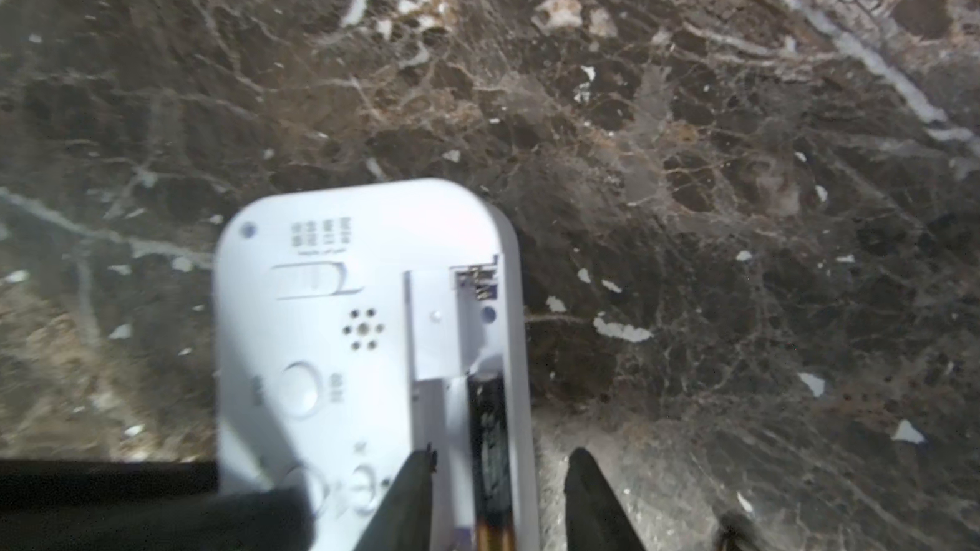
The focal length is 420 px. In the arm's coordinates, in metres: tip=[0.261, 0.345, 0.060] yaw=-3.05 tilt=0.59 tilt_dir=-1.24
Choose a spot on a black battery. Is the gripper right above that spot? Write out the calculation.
Black battery: pixel (489, 429)
Spot straight below the gripper: (497, 465)
Offset right in the image ≈ -0.002 m
Offset up in the image ≈ 0.007 m
Image right, in the arm's axes = (cos(yaw), sin(yaw)) = (cos(-3.05), sin(-3.05)) = (-0.996, -0.091)
Image up, in the arm's axes = (-sin(yaw), cos(yaw)) = (0.091, -0.996)
Move = offset right * image right + offset up * image up = -0.002 * (-0.996, -0.091) + 0.007 * (0.091, -0.996) = (0.003, -0.007) m
Goal = tip + move = (0.261, 0.345) + (0.003, -0.007) = (0.264, 0.338) m
Distance to move = sqrt(0.003^2 + (-0.007)^2) = 0.008 m
Lined up (within 0.02 m)? 0.008 < 0.02, so yes
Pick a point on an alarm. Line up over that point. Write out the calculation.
Alarm: pixel (320, 338)
Spot straight below the gripper: (497, 465)
Offset right in the image ≈ -0.043 m
Offset up in the image ≈ 0.026 m
Image right, in the arm's axes = (cos(yaw), sin(yaw)) = (cos(-3.05), sin(-3.05)) = (-0.996, -0.091)
Image up, in the arm's axes = (-sin(yaw), cos(yaw)) = (0.091, -0.996)
Move = offset right * image right + offset up * image up = -0.043 * (-0.996, -0.091) + 0.026 * (0.091, -0.996) = (0.045, -0.022) m
Goal = tip + move = (0.261, 0.345) + (0.045, -0.022) = (0.306, 0.323) m
Distance to move = sqrt(0.045^2 + (-0.022)^2) = 0.050 m
Lined up before the move (within 0.02 m)? 0.050 >= 0.02, so no
